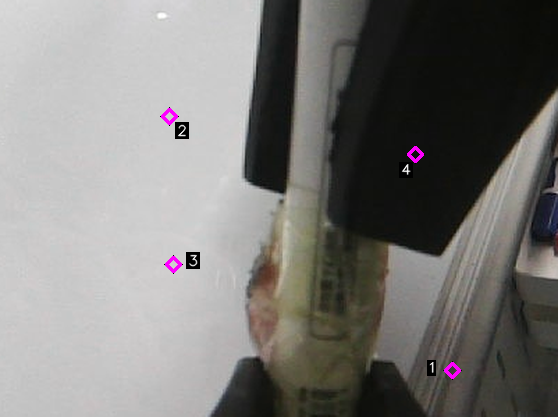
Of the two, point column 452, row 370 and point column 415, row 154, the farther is point column 452, row 370.
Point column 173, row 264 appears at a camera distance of 7.7 inches.
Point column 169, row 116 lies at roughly 8.8 inches from the camera.
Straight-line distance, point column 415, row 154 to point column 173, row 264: 4.6 inches.
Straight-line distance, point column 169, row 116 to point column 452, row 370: 4.7 inches.
